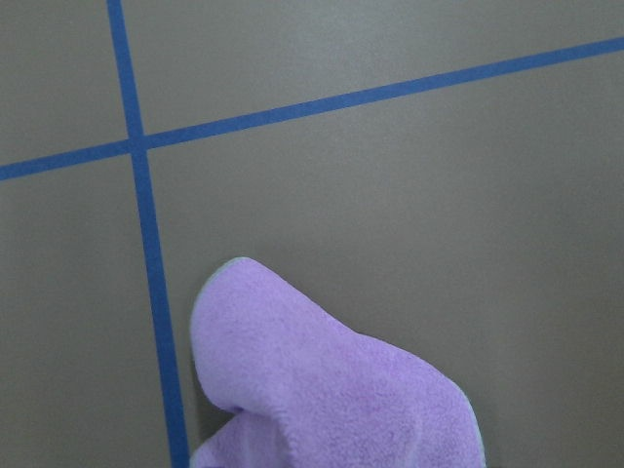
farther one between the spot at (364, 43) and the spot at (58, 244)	The spot at (364, 43).
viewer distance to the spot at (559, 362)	25.2 centimeters.
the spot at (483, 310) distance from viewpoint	25.9 centimeters.
